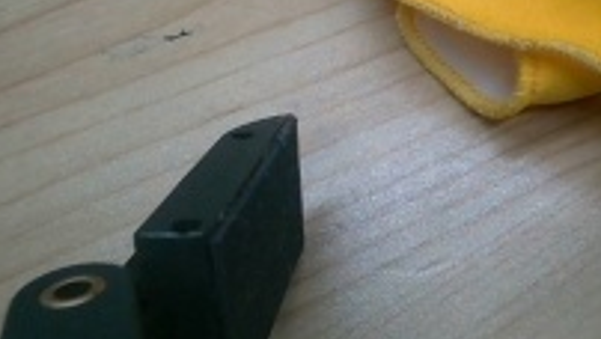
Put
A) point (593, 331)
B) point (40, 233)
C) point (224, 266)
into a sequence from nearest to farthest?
point (224, 266), point (593, 331), point (40, 233)

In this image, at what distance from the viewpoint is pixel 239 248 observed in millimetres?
73

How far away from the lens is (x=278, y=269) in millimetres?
85

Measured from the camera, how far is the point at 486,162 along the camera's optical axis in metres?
0.11

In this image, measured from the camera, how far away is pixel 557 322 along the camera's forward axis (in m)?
0.10

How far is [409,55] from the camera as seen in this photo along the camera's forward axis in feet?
0.40

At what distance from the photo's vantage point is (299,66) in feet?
0.41

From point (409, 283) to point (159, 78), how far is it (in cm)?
6.2

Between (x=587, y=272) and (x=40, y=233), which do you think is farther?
(x=40, y=233)

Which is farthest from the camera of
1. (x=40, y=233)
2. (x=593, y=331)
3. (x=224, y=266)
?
(x=40, y=233)

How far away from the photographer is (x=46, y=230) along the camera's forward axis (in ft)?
0.39

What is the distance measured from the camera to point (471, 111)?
114 mm

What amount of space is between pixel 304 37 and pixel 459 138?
3.7cm

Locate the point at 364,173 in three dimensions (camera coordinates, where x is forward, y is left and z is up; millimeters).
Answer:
(112, -11, -1)

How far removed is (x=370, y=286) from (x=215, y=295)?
41 mm

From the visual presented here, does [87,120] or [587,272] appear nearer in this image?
[587,272]

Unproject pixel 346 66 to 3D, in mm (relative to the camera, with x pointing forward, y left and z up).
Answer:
(123, -9, 20)

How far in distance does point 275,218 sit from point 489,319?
3.9cm

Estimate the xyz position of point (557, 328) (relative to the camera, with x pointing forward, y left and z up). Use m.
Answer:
(0.095, -0.039, -0.025)

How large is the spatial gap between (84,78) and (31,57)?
0.042ft

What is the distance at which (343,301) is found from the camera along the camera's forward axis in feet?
0.34

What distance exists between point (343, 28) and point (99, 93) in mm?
47
